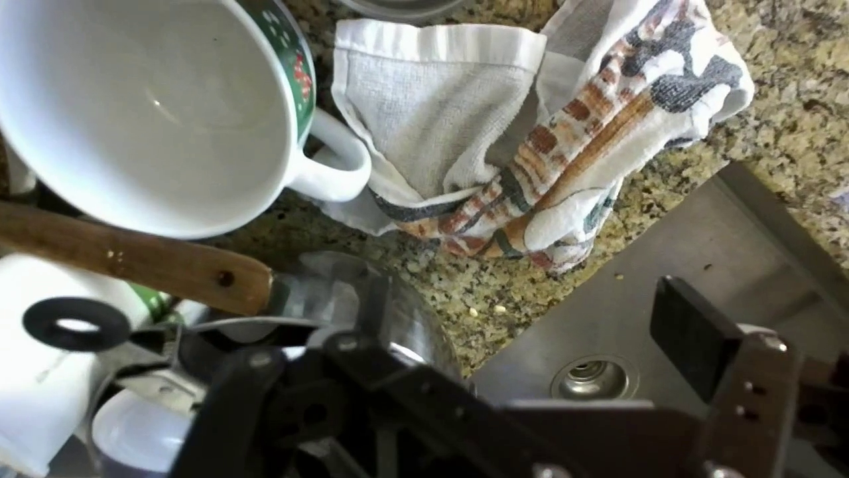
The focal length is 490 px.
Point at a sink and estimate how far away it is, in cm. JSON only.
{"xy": [617, 313], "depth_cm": 57.8}
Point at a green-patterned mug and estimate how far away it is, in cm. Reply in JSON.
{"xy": [172, 119], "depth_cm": 26.3}
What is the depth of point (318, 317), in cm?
22.9
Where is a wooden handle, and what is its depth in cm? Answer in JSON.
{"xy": [133, 255], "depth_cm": 21.4}
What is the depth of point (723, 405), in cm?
8.6
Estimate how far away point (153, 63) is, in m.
0.25
